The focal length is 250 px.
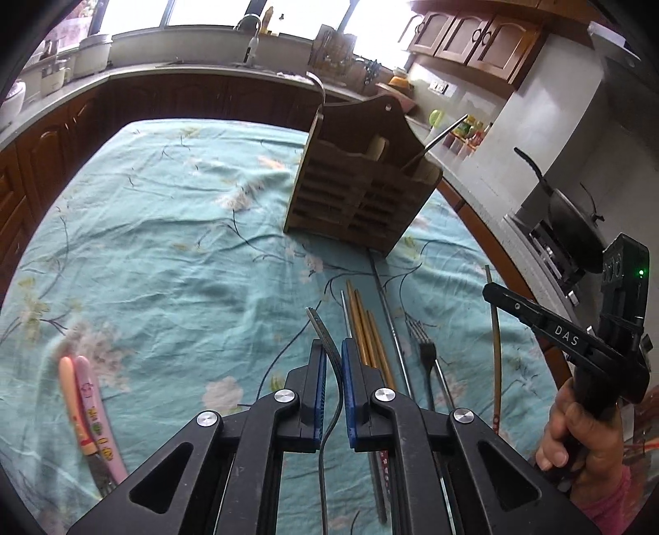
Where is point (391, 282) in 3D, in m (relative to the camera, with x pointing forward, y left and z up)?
(0.329, -0.077, -0.001)

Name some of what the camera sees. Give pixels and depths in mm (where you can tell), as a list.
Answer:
- worktop (165, 231): 241 mm
- metal rod (436, 140)
- dark fork (325, 333)
- holder (358, 198): 285 mm
- chopstick (497, 350)
- thin steel rod (391, 325): 280 mm

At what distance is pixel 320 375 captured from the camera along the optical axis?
91mm

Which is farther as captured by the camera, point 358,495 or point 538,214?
point 538,214

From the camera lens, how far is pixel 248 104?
41.92 inches

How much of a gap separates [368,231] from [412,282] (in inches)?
3.73

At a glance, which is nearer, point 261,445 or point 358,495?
point 261,445

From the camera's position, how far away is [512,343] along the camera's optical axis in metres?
0.346

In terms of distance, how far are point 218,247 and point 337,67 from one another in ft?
6.162

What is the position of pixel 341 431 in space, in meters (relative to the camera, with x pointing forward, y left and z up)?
(0.187, -0.007, -0.126)

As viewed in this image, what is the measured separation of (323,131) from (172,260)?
0.223 metres

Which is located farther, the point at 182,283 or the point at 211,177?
the point at 211,177

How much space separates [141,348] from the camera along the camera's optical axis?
0.162 m

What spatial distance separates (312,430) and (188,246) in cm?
24.5

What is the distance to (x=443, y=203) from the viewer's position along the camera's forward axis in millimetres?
606

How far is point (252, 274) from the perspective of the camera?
0.254 metres

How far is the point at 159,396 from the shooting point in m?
0.148

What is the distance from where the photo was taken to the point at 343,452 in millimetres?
175
